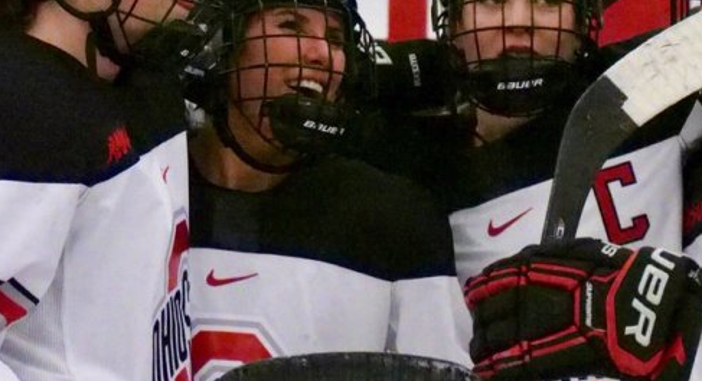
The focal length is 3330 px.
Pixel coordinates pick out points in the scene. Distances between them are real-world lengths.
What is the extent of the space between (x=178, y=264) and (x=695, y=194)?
2.99 ft

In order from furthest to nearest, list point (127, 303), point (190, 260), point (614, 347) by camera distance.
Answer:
point (190, 260) → point (127, 303) → point (614, 347)

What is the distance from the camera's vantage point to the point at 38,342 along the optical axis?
146 inches

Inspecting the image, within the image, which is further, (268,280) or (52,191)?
(268,280)

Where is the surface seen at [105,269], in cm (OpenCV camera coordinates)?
(-28, 9, 376)

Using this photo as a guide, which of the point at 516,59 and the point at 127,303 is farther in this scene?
the point at 516,59

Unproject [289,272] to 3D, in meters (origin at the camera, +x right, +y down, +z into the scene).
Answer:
(-0.08, 0.11, 4.49)

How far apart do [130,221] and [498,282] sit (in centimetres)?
67

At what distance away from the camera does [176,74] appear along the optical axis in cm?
434

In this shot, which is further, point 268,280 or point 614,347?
point 268,280

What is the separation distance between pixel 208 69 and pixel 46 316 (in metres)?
0.94

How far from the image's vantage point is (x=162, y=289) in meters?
3.95

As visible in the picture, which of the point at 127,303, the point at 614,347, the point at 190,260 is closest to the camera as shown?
the point at 614,347

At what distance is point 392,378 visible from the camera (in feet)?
10.3

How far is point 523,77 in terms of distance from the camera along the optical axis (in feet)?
15.1

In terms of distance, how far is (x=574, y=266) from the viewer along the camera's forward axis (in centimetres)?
324

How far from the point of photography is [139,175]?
3873 millimetres

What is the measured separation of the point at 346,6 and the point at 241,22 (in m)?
0.15

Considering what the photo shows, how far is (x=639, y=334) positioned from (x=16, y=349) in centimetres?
83

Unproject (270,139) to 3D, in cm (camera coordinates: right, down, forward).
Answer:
(-11, -7, 450)

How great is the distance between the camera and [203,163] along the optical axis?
15.2ft

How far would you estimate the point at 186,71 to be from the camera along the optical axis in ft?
15.1

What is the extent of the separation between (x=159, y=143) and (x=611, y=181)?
87 cm
